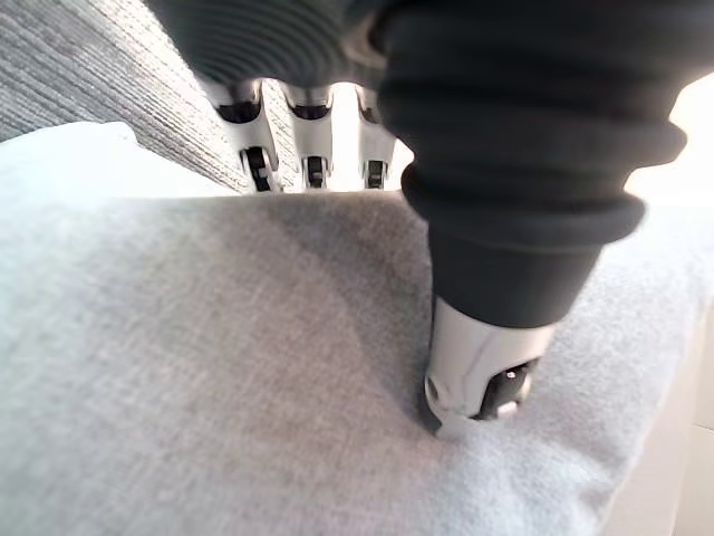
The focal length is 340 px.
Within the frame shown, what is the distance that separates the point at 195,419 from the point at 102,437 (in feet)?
0.069

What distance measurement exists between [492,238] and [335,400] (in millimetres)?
66

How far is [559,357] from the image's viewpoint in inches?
4.57

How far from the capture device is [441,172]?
0.061 m

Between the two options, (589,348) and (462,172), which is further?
(589,348)

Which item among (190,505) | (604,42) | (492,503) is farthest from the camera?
(492,503)

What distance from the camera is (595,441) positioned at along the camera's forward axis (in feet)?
0.363

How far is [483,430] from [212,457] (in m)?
0.080

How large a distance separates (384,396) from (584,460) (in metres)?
0.070

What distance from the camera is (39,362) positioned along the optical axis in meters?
0.086

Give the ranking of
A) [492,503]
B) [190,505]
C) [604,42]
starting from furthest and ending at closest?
[492,503] → [190,505] → [604,42]

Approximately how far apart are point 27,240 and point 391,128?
4.45 inches

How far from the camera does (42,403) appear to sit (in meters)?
0.083

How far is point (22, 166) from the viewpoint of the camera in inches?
4.44

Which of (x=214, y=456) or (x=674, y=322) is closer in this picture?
(x=214, y=456)

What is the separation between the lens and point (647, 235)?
0.403ft

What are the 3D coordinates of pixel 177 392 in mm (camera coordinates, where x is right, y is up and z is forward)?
(-50, -31, 90)

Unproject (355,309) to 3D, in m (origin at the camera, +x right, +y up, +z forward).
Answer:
(-0.003, -0.010, 0.106)

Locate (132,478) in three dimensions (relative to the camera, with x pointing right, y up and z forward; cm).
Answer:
(-5.6, -4.8, 8.0)

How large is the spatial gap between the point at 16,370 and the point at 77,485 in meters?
0.034

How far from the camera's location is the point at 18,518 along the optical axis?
72mm

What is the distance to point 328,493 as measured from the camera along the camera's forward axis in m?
0.091

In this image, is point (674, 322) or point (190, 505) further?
point (674, 322)
